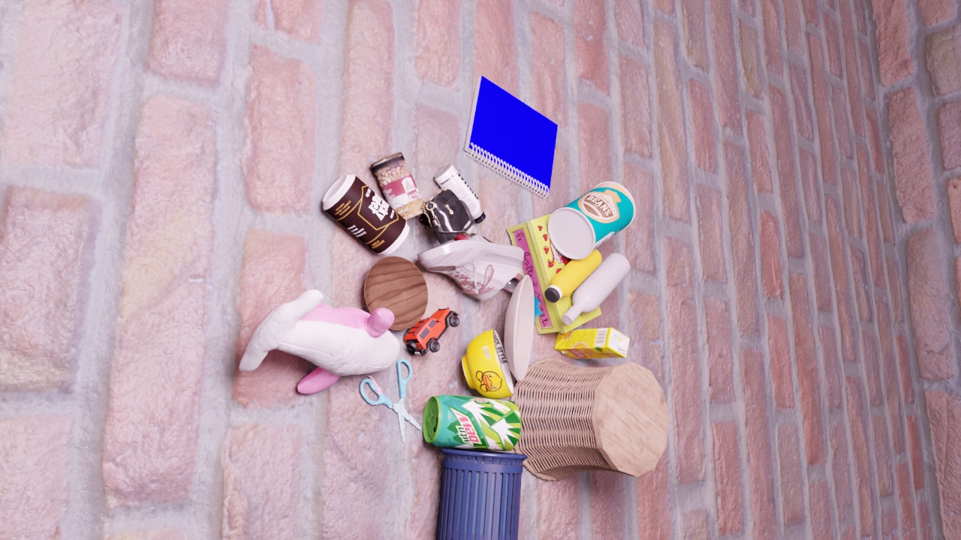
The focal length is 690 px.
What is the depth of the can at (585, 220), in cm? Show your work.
Edge pixels: (553, 246), (628, 191)
Physical size across the line of sight ≈ 17.2 cm
Apparent size = sqrt((628 - 553)^2 + (246 - 191)^2) = 93 px
Distance = focal length * physical size / apparent size = 690 * 17.2 / 93 = 127.6 cm
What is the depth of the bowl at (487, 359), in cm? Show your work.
Edge pixels: (482, 332), (500, 398)
Physical size across the line of sight ≈ 11.6 cm
Apparent size = sqrt((500 - 482)^2 + (398 - 332)^2) = 68 px
Distance = focal length * physical size / apparent size = 690 * 11.6 / 68 = 117.7 cm
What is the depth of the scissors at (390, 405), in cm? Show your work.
Edge pixels: (368, 376), (404, 442)
Physical size across the line of sight ≈ 12.1 cm
Apparent size = sqrt((404 - 368)^2 + (442 - 376)^2) = 75 px
Distance = focal length * physical size / apparent size = 690 * 12.1 / 75 = 111.3 cm
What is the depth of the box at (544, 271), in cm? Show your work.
Edge pixels: (531, 219), (570, 330)
Physical size across the line of sight ≈ 22.5 cm
Apparent size = sqrt((570 - 531)^2 + (330 - 219)^2) = 118 px
Distance = focal length * physical size / apparent size = 690 * 22.5 / 118 = 131.6 cm
